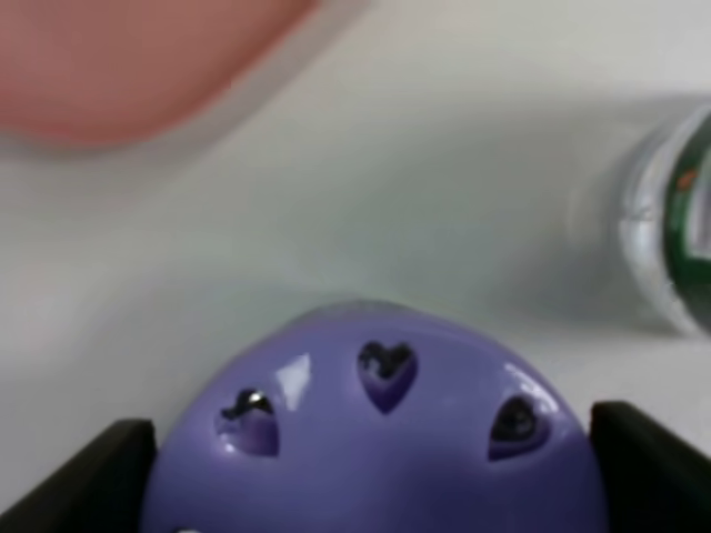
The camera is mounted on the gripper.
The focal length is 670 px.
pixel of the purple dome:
[378, 433]
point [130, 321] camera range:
0.143 m
